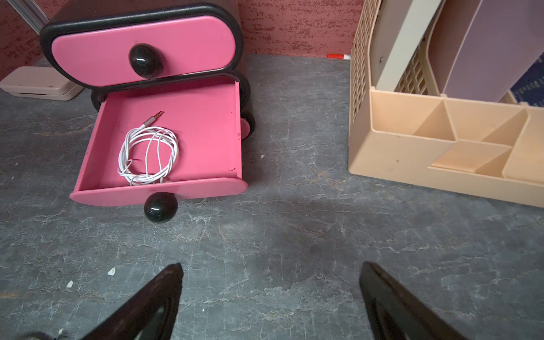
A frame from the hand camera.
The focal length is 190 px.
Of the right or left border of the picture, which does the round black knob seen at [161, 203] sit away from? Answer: Right.
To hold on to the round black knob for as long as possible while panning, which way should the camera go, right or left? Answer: Left.
